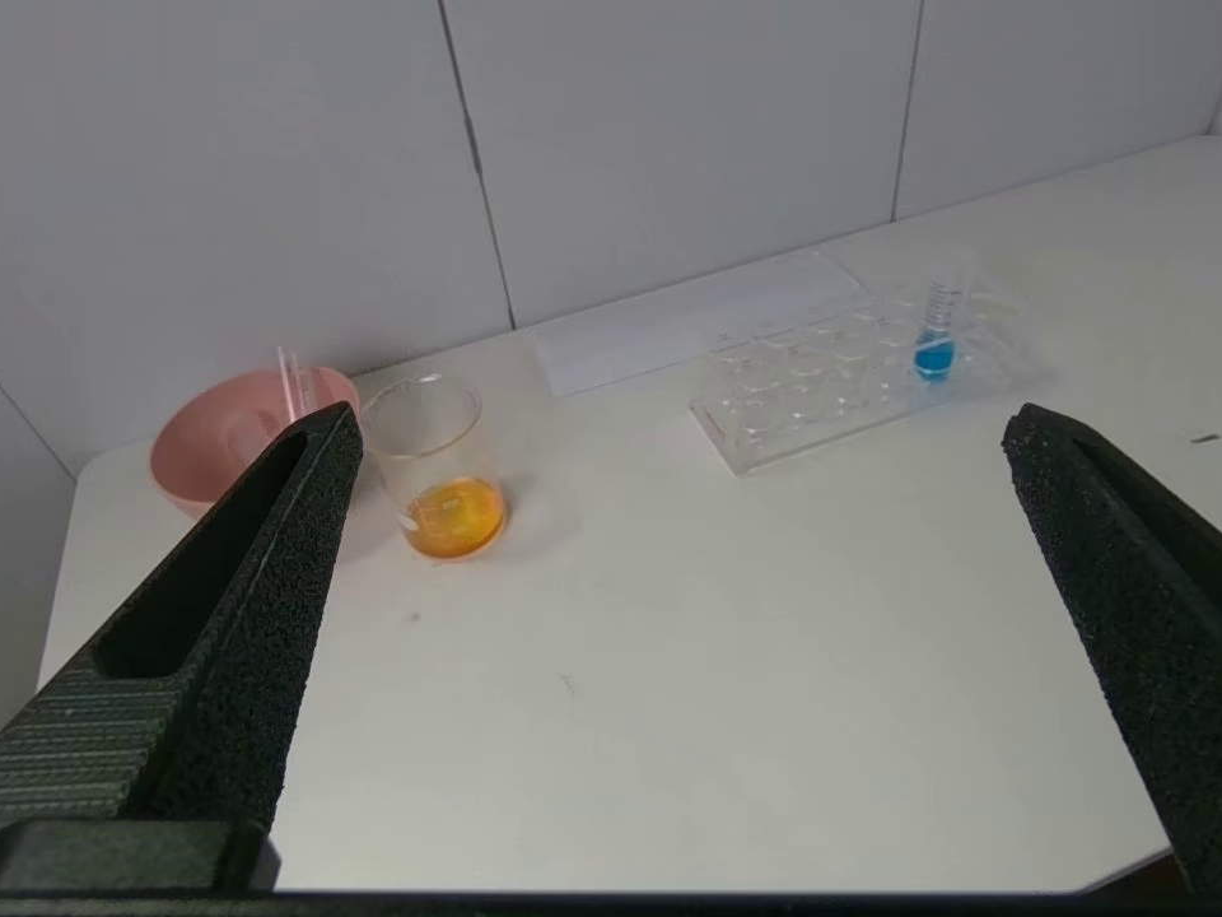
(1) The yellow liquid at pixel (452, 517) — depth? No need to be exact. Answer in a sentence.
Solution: The estimated depth of the yellow liquid at pixel (452, 517) from the camera is 556 millimetres.
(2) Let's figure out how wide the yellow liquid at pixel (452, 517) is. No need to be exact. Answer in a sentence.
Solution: The yellow liquid at pixel (452, 517) is approximately 70 millimetres in width.
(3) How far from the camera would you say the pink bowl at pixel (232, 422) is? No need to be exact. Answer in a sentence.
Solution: The camera sees the pink bowl at pixel (232, 422) at a depth of 629 millimetres.
